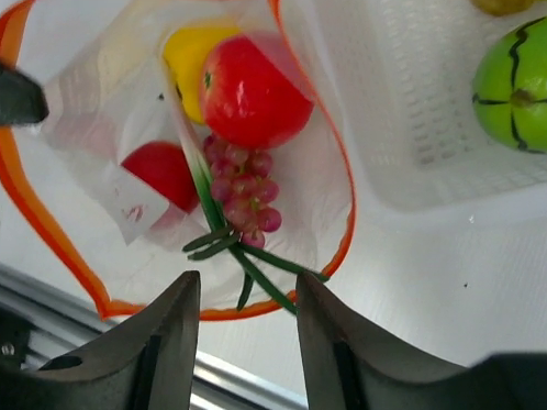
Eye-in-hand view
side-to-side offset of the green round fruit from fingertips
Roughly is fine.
7 inches to the right.

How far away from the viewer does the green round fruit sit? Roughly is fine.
10 inches.

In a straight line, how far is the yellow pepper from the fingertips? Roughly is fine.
9 inches.

